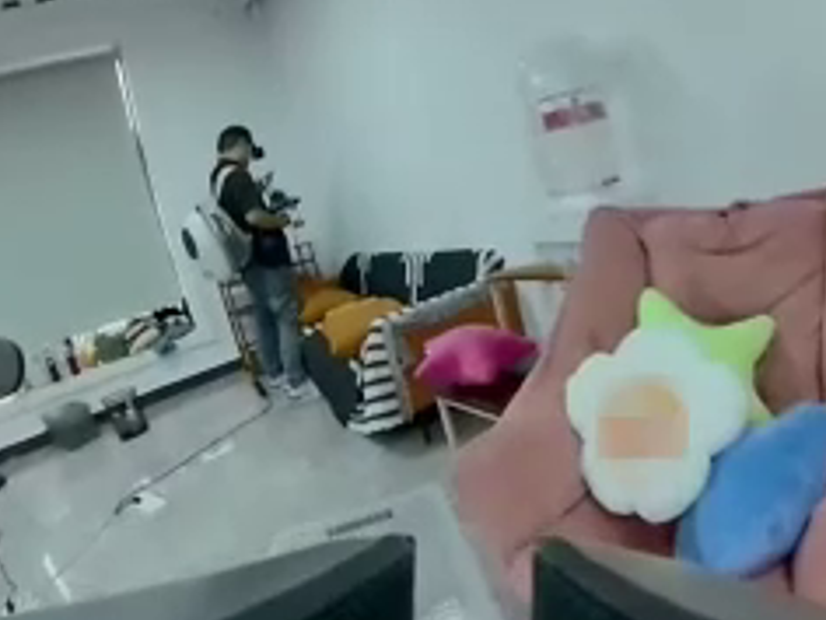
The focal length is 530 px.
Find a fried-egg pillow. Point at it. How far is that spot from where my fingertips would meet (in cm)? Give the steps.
Where the fingertips would meet: at (445, 529), depth ≈ 10.7 cm
Fried-egg pillow: at (656, 408), depth ≈ 76.3 cm
Forward = object depth - fingertip depth = 76.3 - 10.7 = 65.6 cm
Right of the fingertips ≈ 27.6 cm
Down from the fingertips ≈ 13.8 cm
Distance = √(forward² + right² + down²) = √(65.6² + 27.6² + 13.8²) = 72.5 cm
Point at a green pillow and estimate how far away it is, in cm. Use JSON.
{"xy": [733, 345], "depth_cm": 86.6}
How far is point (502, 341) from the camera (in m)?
1.468
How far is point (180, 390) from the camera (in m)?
3.416
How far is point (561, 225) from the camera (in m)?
1.583
